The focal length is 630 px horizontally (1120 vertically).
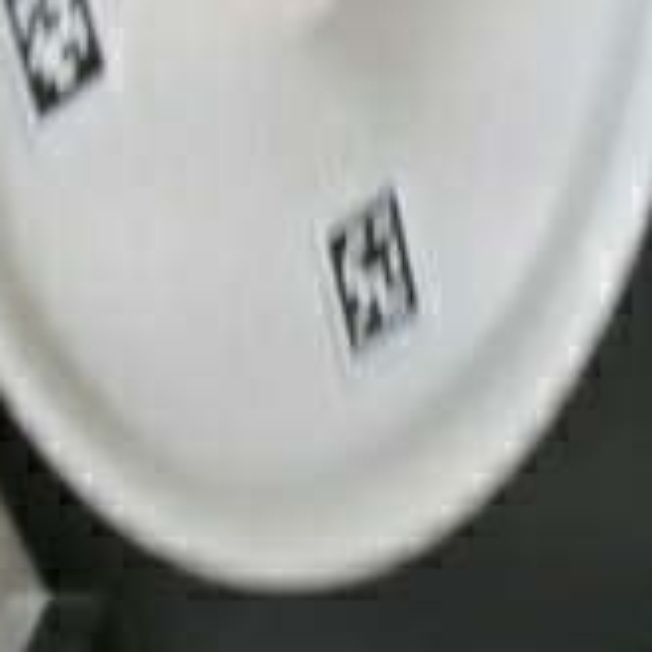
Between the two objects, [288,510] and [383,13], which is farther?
[288,510]

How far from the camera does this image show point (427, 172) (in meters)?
0.160

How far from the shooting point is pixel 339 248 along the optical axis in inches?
6.50

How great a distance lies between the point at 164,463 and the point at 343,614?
58 mm

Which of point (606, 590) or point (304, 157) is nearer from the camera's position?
point (304, 157)

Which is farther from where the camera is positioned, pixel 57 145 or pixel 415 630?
pixel 415 630

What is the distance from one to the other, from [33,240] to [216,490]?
0.060 m

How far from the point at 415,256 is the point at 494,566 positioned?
6.0cm

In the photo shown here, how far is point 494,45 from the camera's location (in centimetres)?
15.4

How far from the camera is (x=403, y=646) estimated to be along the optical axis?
189mm

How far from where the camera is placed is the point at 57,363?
17.2cm

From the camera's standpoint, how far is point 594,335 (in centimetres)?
16.8

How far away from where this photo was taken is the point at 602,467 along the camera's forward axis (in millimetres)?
177

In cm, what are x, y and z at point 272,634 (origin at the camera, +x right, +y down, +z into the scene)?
(-1.6, 5.2, 19.0)

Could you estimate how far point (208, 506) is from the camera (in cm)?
17.7

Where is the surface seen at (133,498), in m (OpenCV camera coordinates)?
(-0.052, 0.026, 0.174)

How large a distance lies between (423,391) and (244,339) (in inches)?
1.94

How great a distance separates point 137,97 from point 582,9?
0.366ft

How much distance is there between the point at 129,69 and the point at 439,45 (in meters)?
0.078

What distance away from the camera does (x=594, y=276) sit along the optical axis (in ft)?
0.526

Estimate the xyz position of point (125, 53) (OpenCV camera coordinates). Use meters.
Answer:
(-0.050, -0.038, 0.159)
